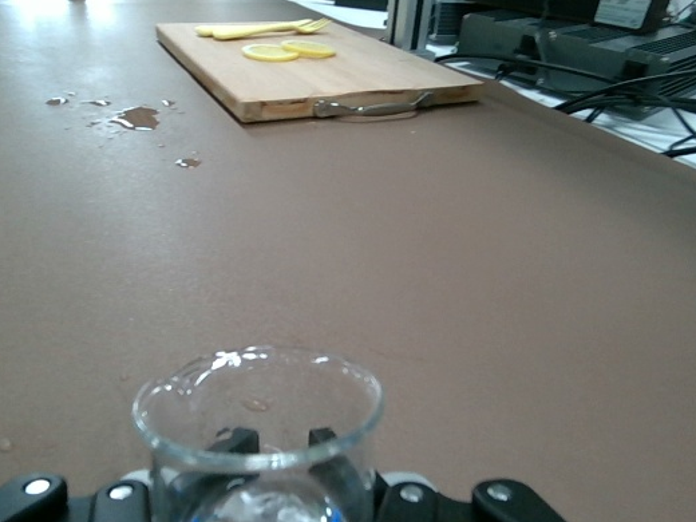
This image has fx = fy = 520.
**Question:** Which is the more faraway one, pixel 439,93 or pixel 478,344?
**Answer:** pixel 439,93

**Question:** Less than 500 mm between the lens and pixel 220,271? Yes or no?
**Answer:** Yes.

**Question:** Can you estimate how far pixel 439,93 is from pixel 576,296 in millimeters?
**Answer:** 283

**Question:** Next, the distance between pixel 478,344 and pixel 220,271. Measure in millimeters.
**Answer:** 118

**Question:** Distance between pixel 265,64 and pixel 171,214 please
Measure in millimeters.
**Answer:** 268

